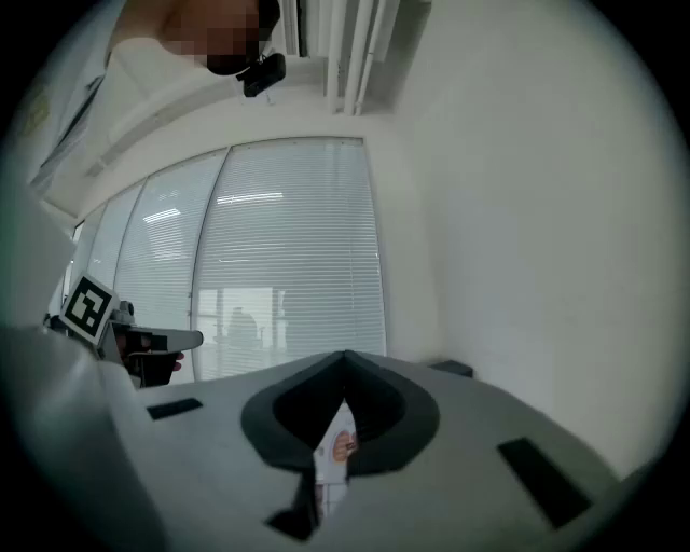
[request] How much farther into the scene does pixel (x=406, y=166) lie than pixel (x=250, y=270)? In cm, please. Reply in plain English.
[reply] The depth offset of pixel (x=406, y=166) relative to pixel (x=250, y=270) is 18.0 centimetres.
[request] What distance separates pixel (x=406, y=166) from pixel (x=261, y=176)? In cm, please. Reply in plain English.
[reply] Measured in 3D, the distance from pixel (x=406, y=166) to pixel (x=261, y=176) is 97.5 centimetres.
[request] For my depth test, please say which of pixel (x=445, y=262) and pixel (x=261, y=176) is the farther object. Reply in plain English.
[reply] Between pixel (x=261, y=176) and pixel (x=445, y=262), the one that lies farther from the camera is pixel (x=261, y=176).
[request] In three-dimensional space, how far apart are pixel (x=491, y=345) and pixel (x=250, y=270)? In cm, please. Reply in plain English.
[reply] In the real scene, pixel (x=491, y=345) and pixel (x=250, y=270) are separated by 110.9 centimetres, point to point.
[request] So how far away from us is pixel (x=491, y=345) in this picture? In cm, please. Reply in plain English.
[reply] Relative to the camera, pixel (x=491, y=345) sits at a depth of 44.0 centimetres.
[request] Of pixel (x=392, y=168) and pixel (x=362, y=334), is the latter farther from the camera? Answer yes or no.
[reply] No.
